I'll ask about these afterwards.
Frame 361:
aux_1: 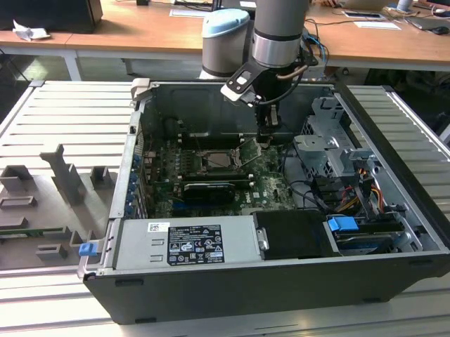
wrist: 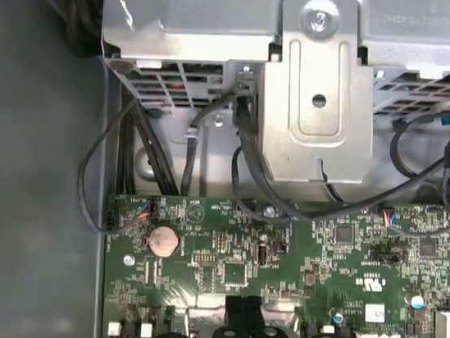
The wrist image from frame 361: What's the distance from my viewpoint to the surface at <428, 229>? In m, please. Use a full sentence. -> The camera sees the surface at <428, 229> at a depth of 0.223 metres.
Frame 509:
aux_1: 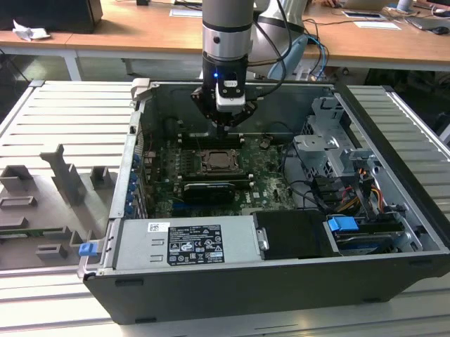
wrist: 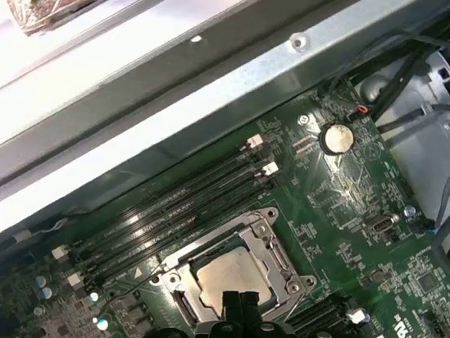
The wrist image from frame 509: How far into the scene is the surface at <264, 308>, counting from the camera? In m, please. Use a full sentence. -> By my estimate, the surface at <264, 308> is 0.219 metres from the camera.
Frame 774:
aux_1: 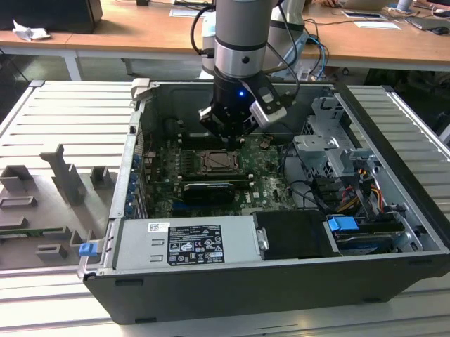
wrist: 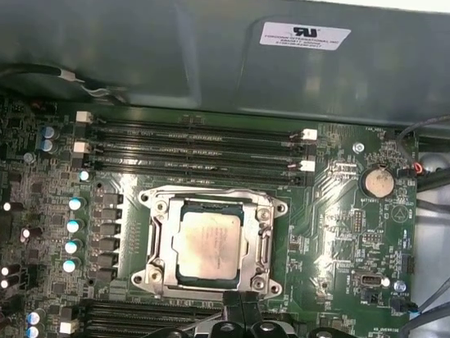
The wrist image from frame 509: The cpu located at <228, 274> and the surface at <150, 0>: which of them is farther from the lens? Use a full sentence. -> From the camera's viewpoint, the farther of the cpu located at <228, 274> and the surface at <150, 0> is the surface at <150, 0>.
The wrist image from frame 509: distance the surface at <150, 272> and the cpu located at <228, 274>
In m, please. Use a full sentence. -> The vector from the surface at <150, 272> to the cpu located at <228, 274> has a length of 0.054 metres.
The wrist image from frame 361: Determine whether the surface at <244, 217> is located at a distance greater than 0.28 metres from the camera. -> no
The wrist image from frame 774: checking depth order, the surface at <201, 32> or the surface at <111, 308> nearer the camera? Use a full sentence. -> Out of the surface at <201, 32> and the surface at <111, 308>, closest to the camera is the surface at <201, 32>.
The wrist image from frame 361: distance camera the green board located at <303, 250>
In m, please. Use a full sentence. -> The distance between the camera and the green board located at <303, 250> comes out to 0.220 metres.
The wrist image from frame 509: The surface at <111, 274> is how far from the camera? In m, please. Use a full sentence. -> The camera sees the surface at <111, 274> at a depth of 0.222 metres.
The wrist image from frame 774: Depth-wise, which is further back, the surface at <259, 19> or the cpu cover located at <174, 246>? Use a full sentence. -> Depth comparison of the surface at <259, 19> and the cpu cover located at <174, 246>: the farther is the cpu cover located at <174, 246>.
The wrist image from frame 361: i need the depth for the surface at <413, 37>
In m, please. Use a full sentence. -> The surface at <413, 37> has a depth from the camera of 0.148 metres.
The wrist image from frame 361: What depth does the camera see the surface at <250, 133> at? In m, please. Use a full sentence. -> The range from the camera to the surface at <250, 133> is 0.155 metres.
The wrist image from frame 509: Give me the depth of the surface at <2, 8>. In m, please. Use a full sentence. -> From the lens, the surface at <2, 8> is about 0.251 metres away.
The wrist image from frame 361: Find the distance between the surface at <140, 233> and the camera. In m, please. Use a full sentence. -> Measured from the camera, the surface at <140, 233> is 0.218 metres away.
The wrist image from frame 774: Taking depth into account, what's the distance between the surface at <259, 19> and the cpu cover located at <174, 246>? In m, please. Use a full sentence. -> The distance separating the surface at <259, 19> and the cpu cover located at <174, 246> is roughly 0.152 metres.
